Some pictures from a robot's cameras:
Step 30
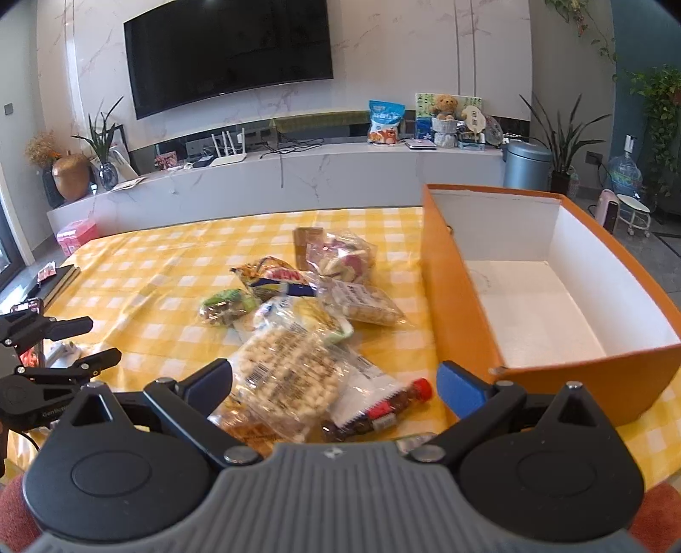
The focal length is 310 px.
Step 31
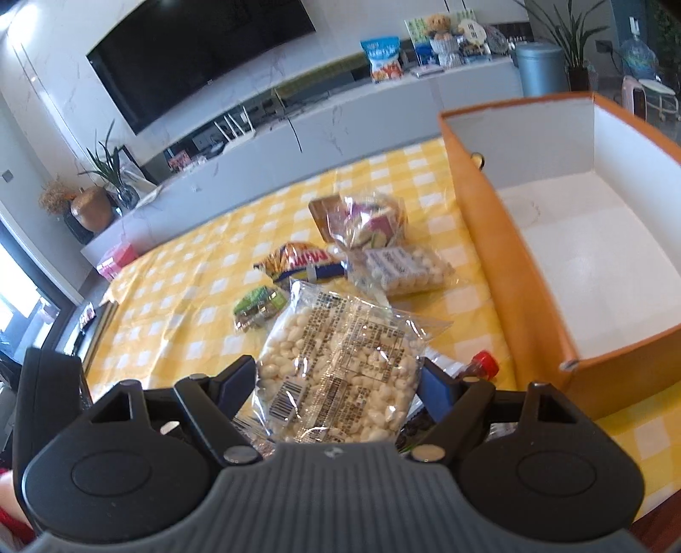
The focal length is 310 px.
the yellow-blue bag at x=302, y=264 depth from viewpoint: 0.3 meters
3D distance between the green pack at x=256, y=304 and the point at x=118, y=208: 2.1 meters
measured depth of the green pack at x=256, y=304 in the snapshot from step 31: 0.3 meters
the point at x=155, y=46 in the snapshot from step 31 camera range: 1.1 meters
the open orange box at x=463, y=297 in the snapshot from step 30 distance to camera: 0.2 meters
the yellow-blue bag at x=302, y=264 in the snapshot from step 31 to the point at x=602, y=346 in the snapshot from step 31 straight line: 0.3 meters
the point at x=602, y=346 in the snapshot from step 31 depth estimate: 0.2 meters
